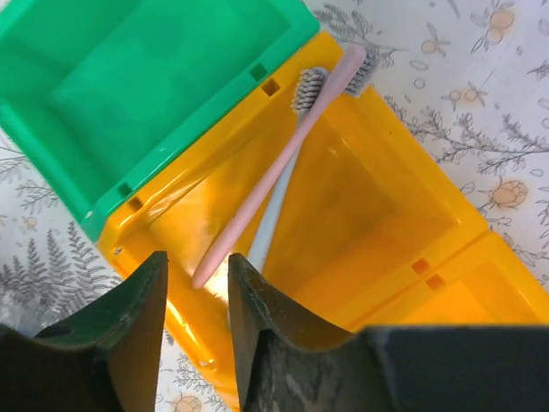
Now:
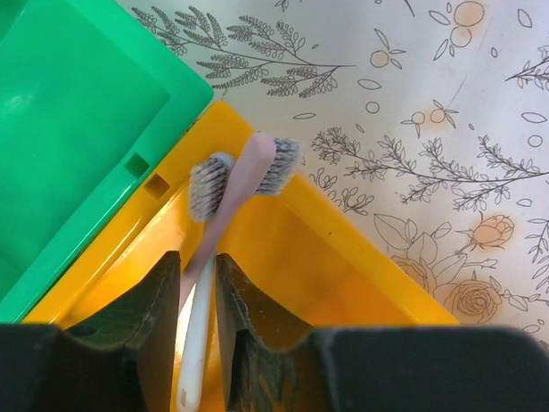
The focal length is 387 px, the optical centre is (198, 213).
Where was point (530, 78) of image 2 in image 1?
[546, 74]
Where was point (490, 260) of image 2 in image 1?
[505, 219]
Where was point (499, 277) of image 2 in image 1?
[512, 234]
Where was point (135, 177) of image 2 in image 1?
[255, 80]
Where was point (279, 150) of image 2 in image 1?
[368, 56]
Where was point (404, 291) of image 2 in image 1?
[440, 183]
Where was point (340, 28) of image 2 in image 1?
[400, 21]
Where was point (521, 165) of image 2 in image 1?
[535, 141]
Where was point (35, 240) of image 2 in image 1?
[132, 161]
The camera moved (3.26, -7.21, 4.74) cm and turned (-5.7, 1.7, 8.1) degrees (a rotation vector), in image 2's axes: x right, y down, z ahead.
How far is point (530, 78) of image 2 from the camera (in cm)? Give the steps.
In image 1: (546, 74)
Lens distortion: small
With the camera's turn undone = (546, 74) rotated by (5.7, -1.7, -8.1) degrees = (516, -16)
Disparity in y = -16 - 78 = -94 px
Pixels from centre = -16 - 213 = -229 px
Depth = (focal length * move down - pixels from centre * move ahead) / disparity = (387 * (-7.21) - (-229) * 4.74) / (-94) = (-2790.27 - (-1085.46)) / (-94) = -1704.81 / (-94) = 18.1 cm
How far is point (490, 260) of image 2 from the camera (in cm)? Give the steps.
In image 1: (505, 219)
Lens distortion: small
With the camera's turn undone = (505, 219) rotated by (5.7, -1.7, -8.1) degrees = (484, 139)
Disparity in y = 139 - 260 = -121 px
Pixels from centre = 139 - 213 = -74 px
Depth = (focal length * move down - pixels from centre * move ahead) / disparity = (387 * (-7.21) - (-74) * 4.74) / (-121) = (-2790.27 - (-350.76)) / (-121) = -2439.51 / (-121) = 20.2 cm
